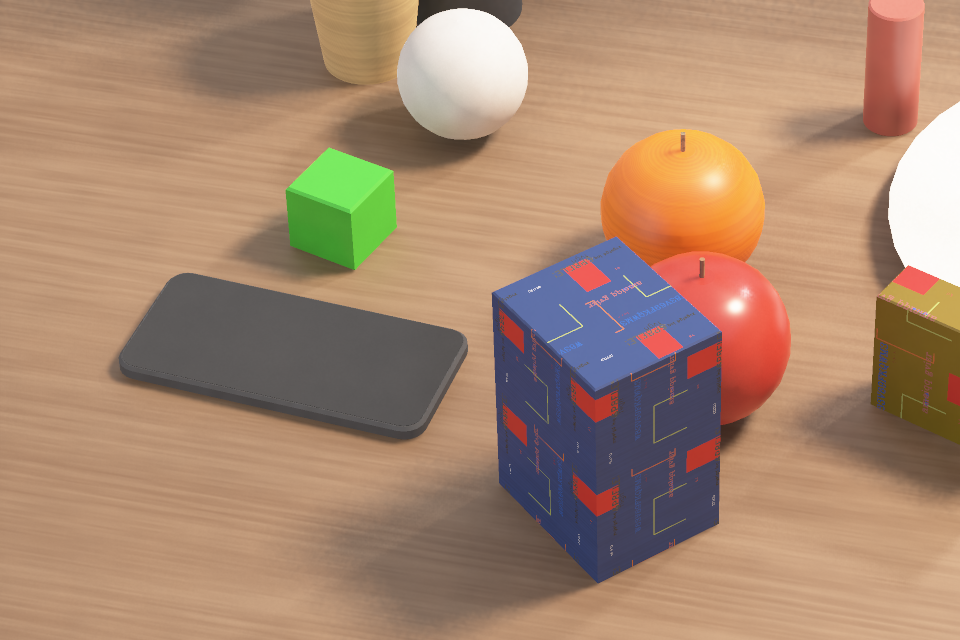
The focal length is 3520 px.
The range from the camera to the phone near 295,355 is 1.67 meters.
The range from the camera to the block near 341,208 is 1.71 meters.
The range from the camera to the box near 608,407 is 1.50 meters.
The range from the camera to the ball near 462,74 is 1.76 meters.
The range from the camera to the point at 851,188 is 1.77 meters.
